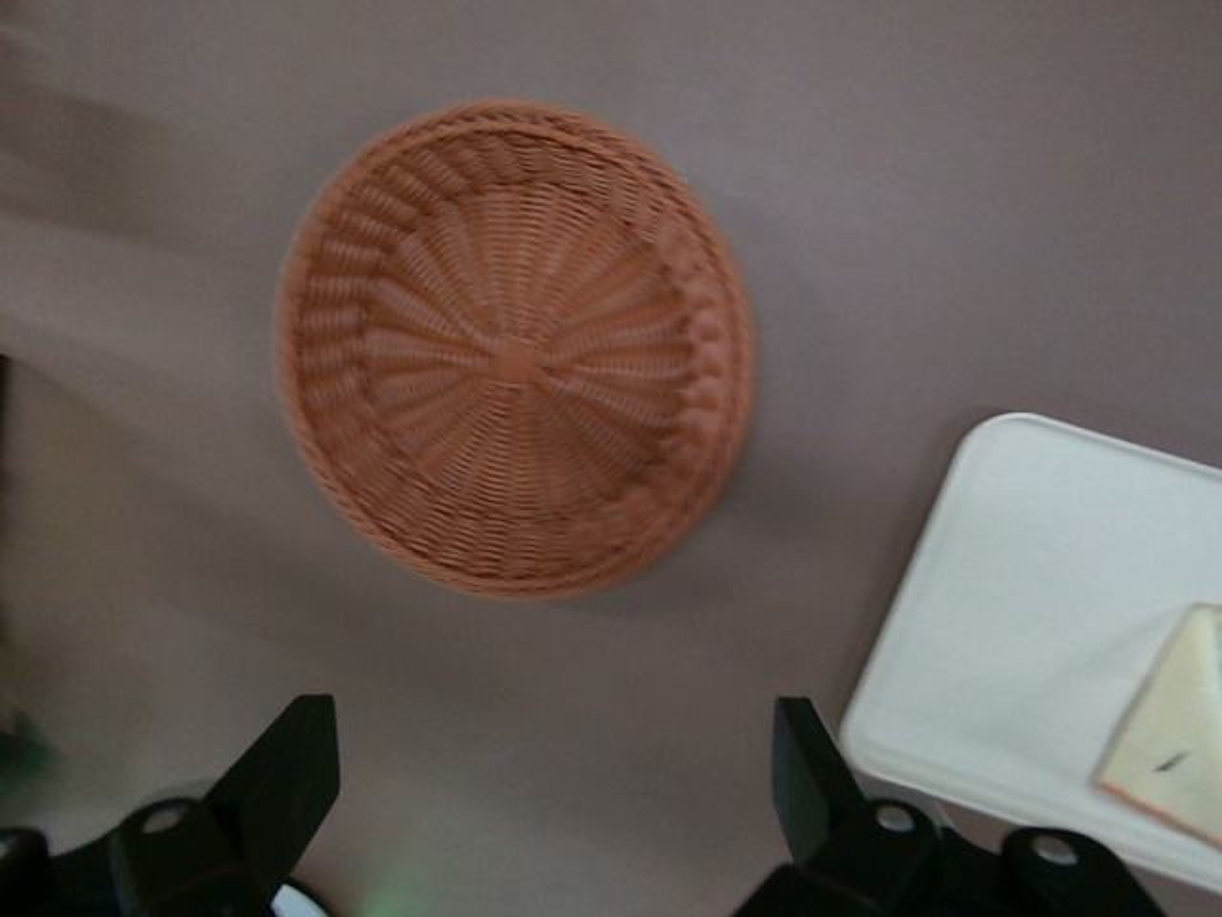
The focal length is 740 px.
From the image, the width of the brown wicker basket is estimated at 28.9 centimetres.
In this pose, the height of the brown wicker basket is 5.6 centimetres.
